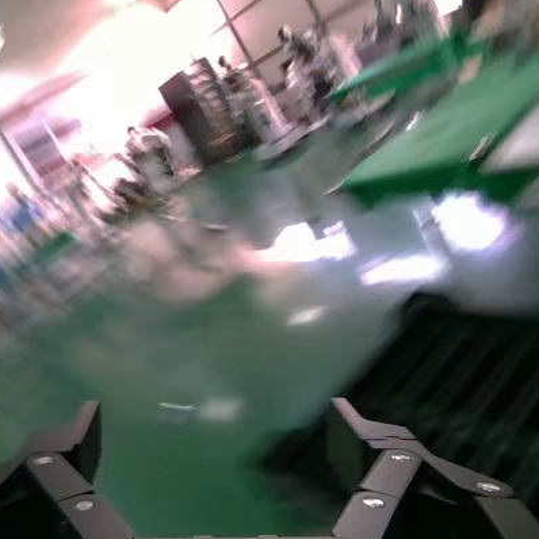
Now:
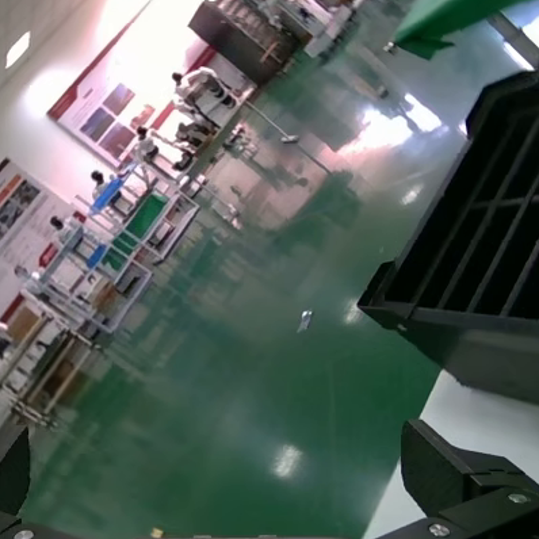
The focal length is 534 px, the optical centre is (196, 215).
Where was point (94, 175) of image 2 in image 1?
[17, 195]
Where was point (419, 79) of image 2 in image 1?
[347, 215]
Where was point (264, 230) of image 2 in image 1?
[164, 306]
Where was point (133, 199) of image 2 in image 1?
[50, 233]
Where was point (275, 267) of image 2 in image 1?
[165, 348]
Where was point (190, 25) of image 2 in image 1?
[160, 88]
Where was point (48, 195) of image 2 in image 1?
out of view
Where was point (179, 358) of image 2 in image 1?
[39, 410]
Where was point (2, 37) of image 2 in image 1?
out of view
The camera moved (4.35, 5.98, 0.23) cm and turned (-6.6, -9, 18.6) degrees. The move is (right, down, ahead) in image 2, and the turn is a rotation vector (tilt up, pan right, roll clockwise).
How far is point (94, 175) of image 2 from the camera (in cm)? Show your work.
In image 1: (17, 195)
Lens distortion: small
Corrected for the turn = (17, 195) rotated by (6.6, 9, -18.6) degrees = (98, 179)
Parallax in x = 98 − 94 = 4 px, too small to triangulate
Estimated depth ≈ 740.8 cm
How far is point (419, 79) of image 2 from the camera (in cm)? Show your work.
In image 1: (347, 215)
Lens distortion: small
Corrected for the turn = (347, 215) rotated by (6.6, 9, -18.6) degrees = (425, 86)
Parallax in y = 86 − 79 = 7 px, too small to triangulate
Estimated depth ≈ 370.6 cm
